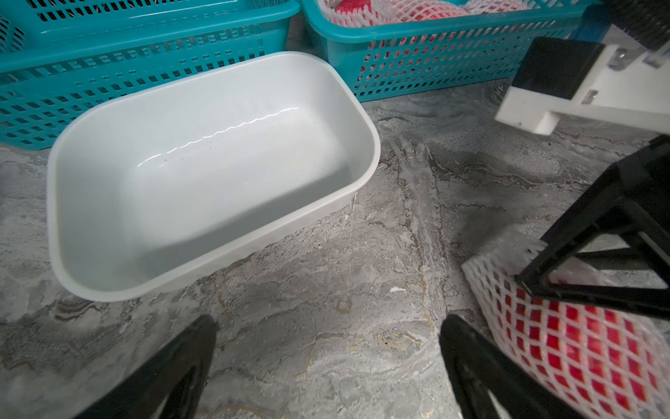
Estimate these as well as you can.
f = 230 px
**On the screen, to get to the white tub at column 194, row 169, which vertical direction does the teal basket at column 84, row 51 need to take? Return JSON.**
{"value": "down"}

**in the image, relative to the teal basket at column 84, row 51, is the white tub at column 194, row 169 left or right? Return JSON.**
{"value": "right"}

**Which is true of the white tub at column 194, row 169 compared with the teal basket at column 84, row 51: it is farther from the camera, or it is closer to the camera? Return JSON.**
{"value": "farther"}

